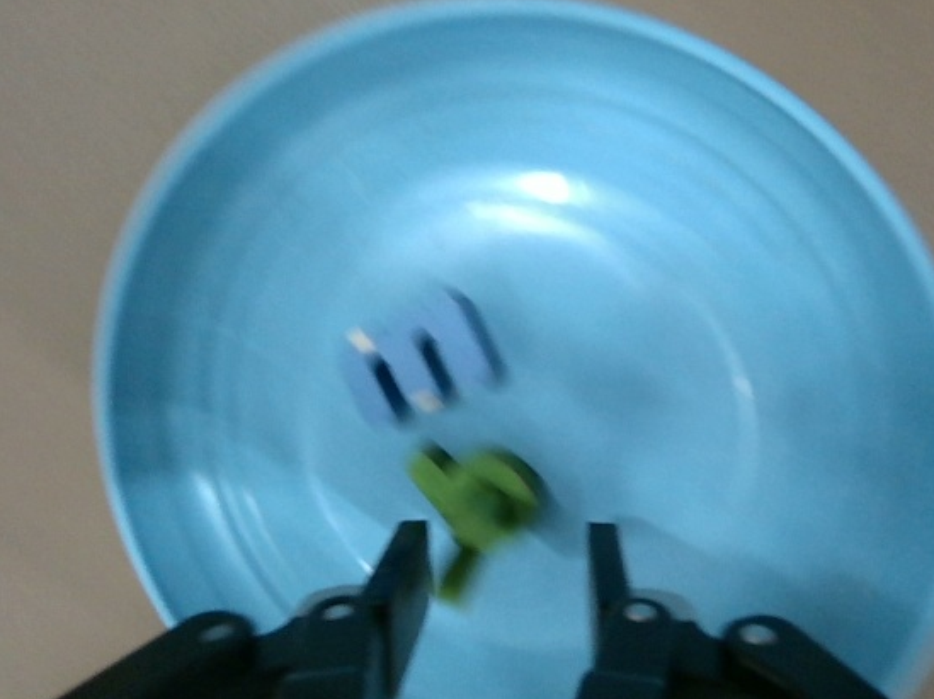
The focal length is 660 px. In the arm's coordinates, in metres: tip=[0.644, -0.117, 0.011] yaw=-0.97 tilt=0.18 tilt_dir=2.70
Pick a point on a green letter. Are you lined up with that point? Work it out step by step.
Green letter: pixel (482, 505)
Going straight down, the gripper lands at: (511, 567)
Offset right in the image ≈ -0.006 m
Offset up in the image ≈ 0.020 m
Image right, in the arm's axes = (cos(yaw), sin(yaw)) = (cos(-0.97), sin(-0.97)) = (0.565, -0.825)
Image up, in the arm's axes = (-sin(yaw), cos(yaw)) = (0.825, 0.565)
Move = offset right × image right + offset up × image up = -0.006 × (0.565, -0.825) + 0.020 × (0.825, 0.565) = (0.013, 0.016) m
Target = tip + move = (0.644, -0.117) + (0.013, 0.016) = (0.657, -0.101) m
Distance to move = √(0.013² + 0.016²) = 0.021 m
Lined up (within 0.02 m)? 0.021 ≥ 0.02, so no
